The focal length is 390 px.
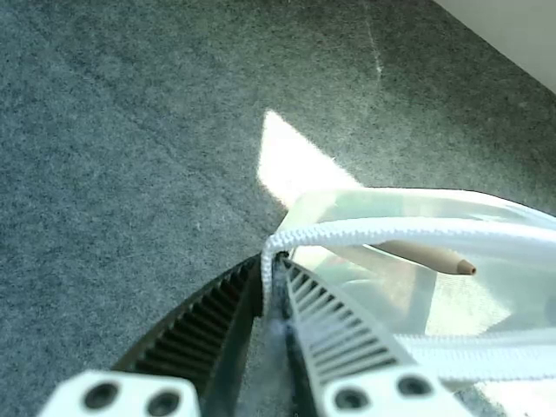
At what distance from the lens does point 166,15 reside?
1.123 feet

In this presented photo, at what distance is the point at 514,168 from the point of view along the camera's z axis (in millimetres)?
342

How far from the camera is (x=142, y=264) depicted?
0.278 meters

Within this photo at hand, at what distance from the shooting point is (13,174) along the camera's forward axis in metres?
0.284

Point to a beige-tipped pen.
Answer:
[430, 258]

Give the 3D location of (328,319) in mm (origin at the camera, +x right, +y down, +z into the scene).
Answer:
(13, 28, 99)

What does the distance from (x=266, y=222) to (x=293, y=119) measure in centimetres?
9.3

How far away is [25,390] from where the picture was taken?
0.246 meters

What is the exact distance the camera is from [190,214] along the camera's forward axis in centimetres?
29.3

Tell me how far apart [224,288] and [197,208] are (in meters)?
0.184

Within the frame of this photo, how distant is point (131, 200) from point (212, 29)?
0.552ft

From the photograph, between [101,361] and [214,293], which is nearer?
[214,293]

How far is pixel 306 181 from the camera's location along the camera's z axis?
314 millimetres

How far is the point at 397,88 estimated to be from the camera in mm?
352

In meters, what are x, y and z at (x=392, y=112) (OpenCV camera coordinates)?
(0.101, -0.085, 0.344)

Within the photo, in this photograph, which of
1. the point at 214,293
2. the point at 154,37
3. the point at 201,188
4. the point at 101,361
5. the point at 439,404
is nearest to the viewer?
the point at 439,404

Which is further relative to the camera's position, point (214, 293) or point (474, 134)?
point (474, 134)

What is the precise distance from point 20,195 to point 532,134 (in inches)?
16.72
